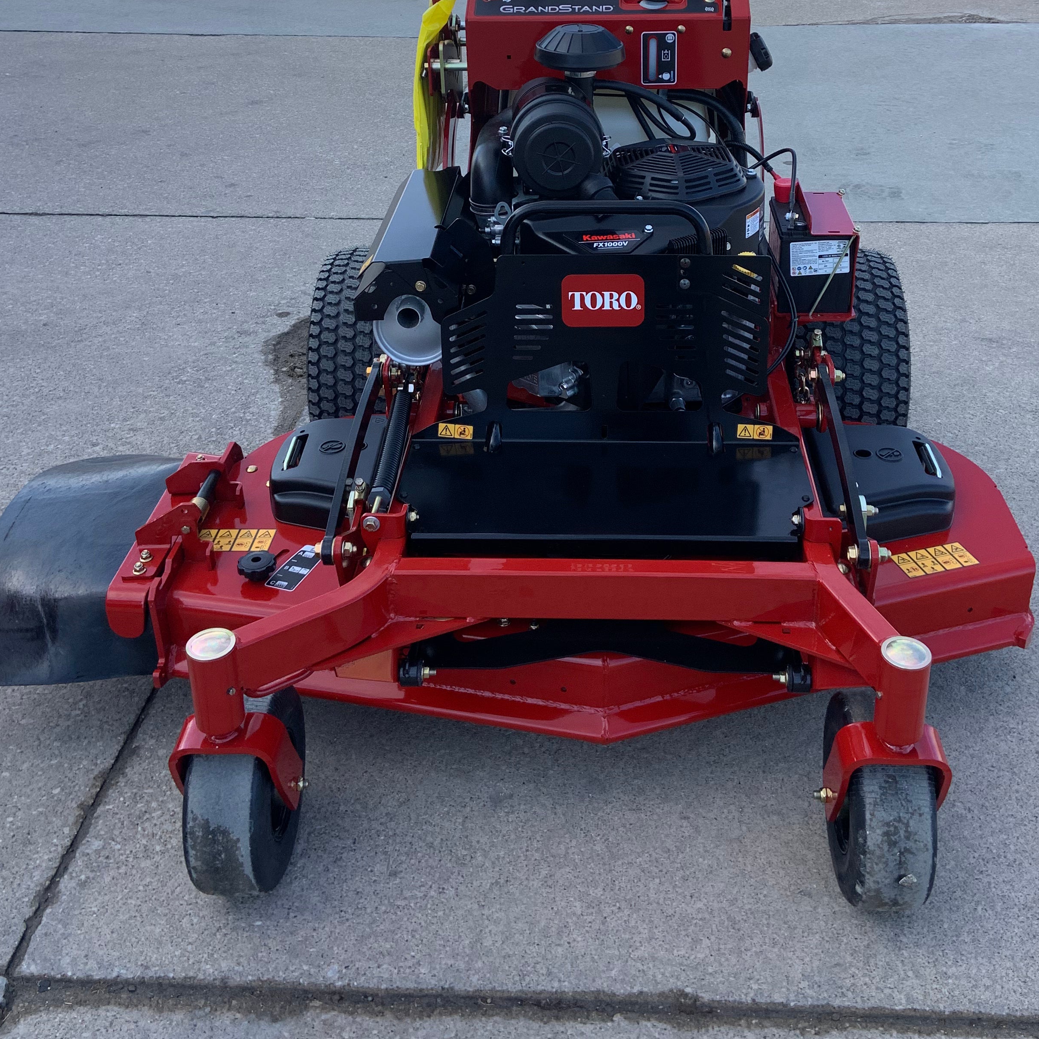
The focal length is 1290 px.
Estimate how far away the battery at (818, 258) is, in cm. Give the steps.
Opposite edges: (815, 192), (808, 321)
Real size ~ 32.1 cm
Apparent size = sqrt((815 - 808)**2 + (321 - 192)**2) = 129 px
Distance from the camera = focal length * real size / apparent size = 1290 * 32.1 / 129 = 321.0 cm
